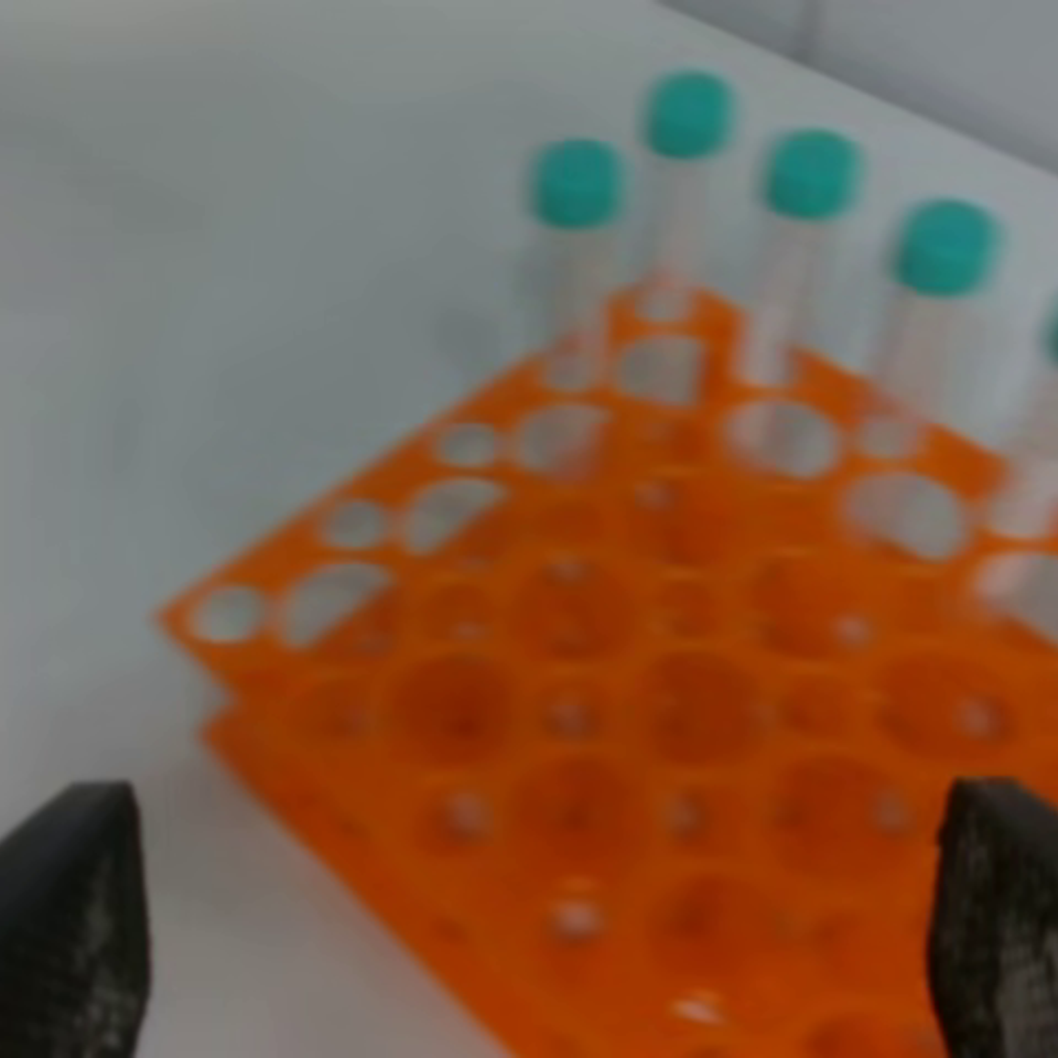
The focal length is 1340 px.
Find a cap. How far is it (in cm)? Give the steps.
Location: (946, 254)
Opposite edges: (938, 297), (957, 202)
Apparent size = √((957 − 938)² + (297 − 202)²) = 97 px
True size ≈ 2.1 cm
Distance from the camera = focal length × true size ÷ apparent size = 1340 × 2.1 ÷ 97 = 29.0 cm
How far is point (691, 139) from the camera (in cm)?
31.2
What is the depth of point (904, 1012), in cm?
9.4
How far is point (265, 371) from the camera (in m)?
0.429
